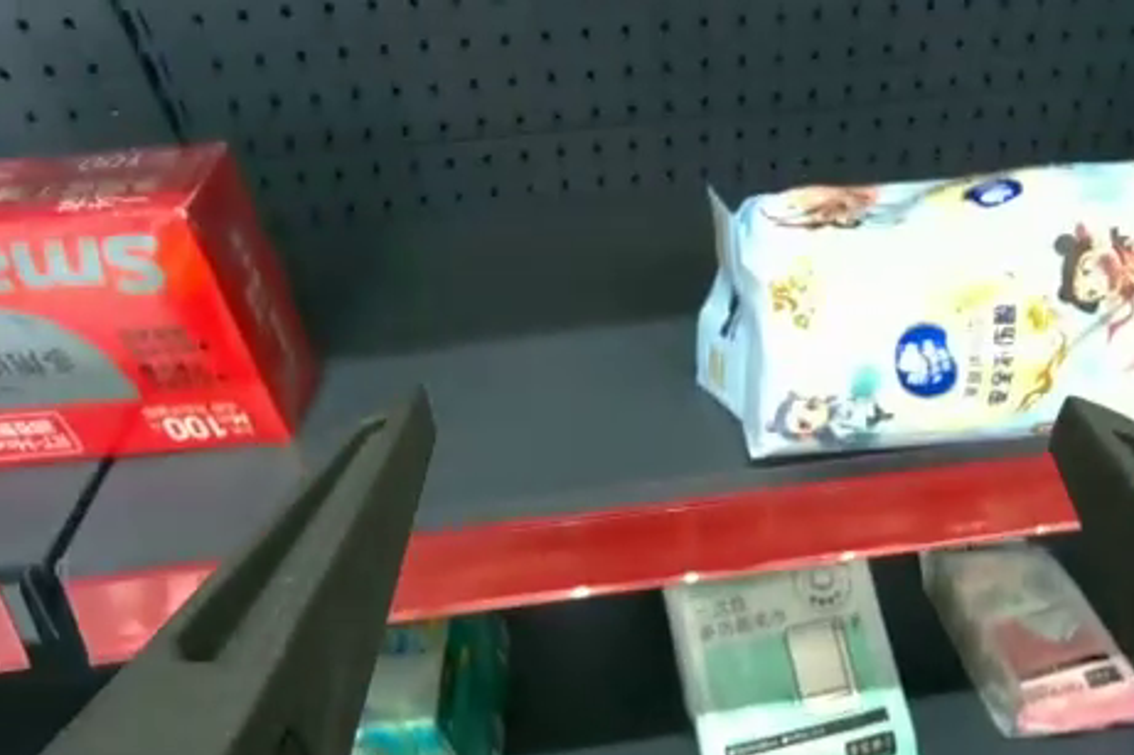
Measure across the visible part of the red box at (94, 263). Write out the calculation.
Actual size: about 13.5 cm
Edges: (85, 155), (112, 454)
Size in the image = sqrt((112 - 85)^2 + (454 - 155)^2) = 300 px
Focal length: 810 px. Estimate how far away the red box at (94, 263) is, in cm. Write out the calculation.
Distance = focal length * actual size / size in the image = 810 * 13.5 / 300 = 36.5 cm
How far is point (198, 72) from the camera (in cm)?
49.6
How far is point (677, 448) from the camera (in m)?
0.378
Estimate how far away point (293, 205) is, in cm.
53.9
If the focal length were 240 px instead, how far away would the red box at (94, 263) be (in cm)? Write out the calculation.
Distance = focal length * actual size / size in the image = 240 * 13.5 / 300 = 10.8 cm
